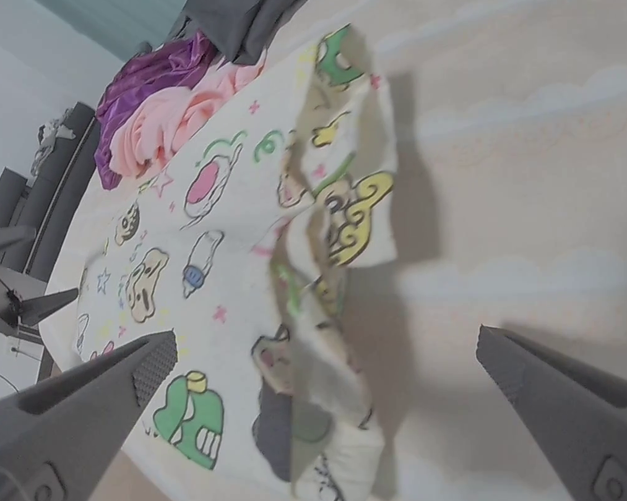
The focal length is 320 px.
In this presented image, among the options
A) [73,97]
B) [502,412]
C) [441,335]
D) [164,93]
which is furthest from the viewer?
[73,97]

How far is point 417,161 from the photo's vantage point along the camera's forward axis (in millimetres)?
145

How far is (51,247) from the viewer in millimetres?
1642

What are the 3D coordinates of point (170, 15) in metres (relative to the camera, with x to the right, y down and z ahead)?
(-0.909, -1.397, 1.522)

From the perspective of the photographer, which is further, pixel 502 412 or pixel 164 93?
pixel 164 93

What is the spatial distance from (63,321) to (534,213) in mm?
637

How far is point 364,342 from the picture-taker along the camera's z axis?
0.137 meters

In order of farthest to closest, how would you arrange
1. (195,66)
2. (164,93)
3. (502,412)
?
(195,66), (164,93), (502,412)

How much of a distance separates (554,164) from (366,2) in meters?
0.211

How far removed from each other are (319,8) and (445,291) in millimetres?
291

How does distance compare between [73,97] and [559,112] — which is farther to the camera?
[73,97]

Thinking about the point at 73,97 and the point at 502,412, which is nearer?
the point at 502,412

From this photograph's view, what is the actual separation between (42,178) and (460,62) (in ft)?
7.631

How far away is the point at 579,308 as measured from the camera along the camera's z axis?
0.088 metres

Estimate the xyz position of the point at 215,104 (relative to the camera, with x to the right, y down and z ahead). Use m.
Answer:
(-0.089, -0.126, 0.256)

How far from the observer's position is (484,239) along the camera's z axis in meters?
0.116

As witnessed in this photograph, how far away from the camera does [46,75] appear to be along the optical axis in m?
1.502

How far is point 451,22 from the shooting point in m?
0.151

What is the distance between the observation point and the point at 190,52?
1.322 ft

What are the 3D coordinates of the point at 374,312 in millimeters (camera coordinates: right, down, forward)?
(26, 27, 138)

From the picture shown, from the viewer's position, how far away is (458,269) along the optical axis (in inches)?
4.70

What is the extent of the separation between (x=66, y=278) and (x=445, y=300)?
2.178 ft

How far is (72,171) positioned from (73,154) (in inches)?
4.55
